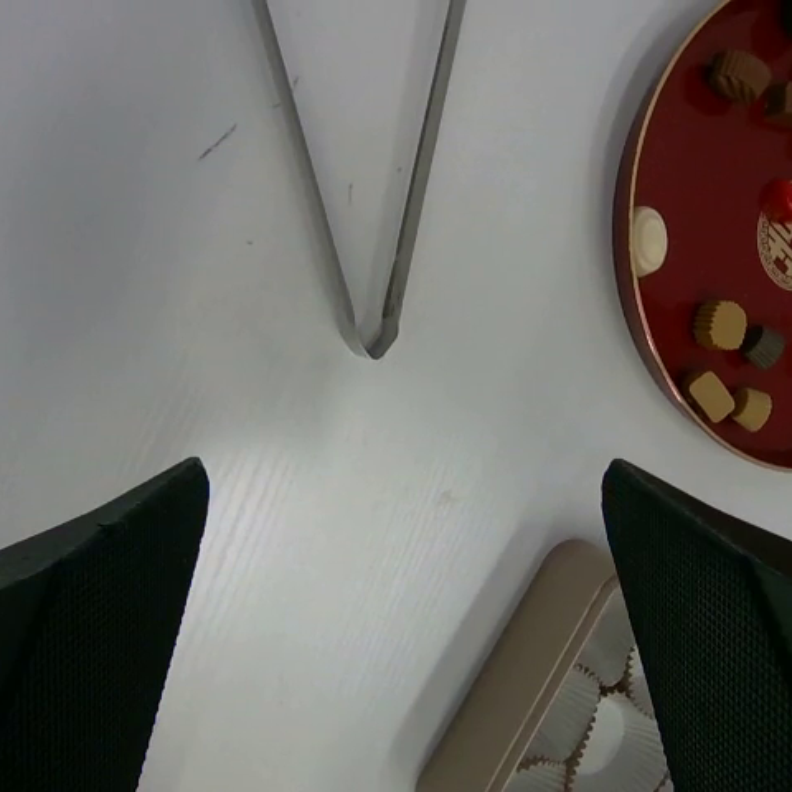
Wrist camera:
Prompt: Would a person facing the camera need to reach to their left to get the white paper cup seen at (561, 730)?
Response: Yes

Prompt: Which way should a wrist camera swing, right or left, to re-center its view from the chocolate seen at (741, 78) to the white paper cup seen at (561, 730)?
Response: Left

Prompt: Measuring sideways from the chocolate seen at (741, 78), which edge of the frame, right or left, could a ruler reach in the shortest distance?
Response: Right

